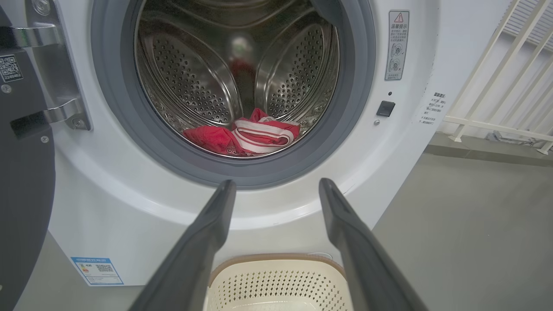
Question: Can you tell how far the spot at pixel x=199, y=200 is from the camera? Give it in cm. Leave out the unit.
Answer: 35.9

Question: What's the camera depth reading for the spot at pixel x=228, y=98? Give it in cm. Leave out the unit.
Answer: 61.6

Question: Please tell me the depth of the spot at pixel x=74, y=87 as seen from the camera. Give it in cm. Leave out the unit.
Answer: 22.9

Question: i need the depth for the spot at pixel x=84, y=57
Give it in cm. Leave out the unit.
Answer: 21.8

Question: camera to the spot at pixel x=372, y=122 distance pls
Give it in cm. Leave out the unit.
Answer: 32.2

